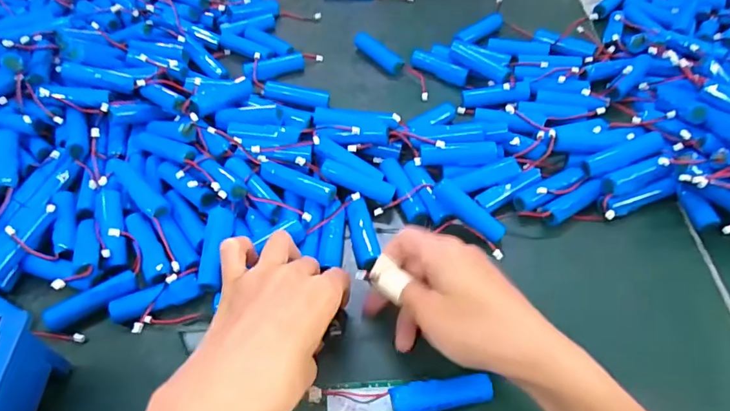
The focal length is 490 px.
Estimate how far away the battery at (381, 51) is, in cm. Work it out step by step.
Endpoints: (354, 37), (400, 70)
True size: about 6.5 cm
Apparent size = sqrt((400 - 354)^2 + (70 - 37)^2) = 57 px
Depth = focal length * true size / apparent size = 490 * 6.5 / 57 = 55.9 cm
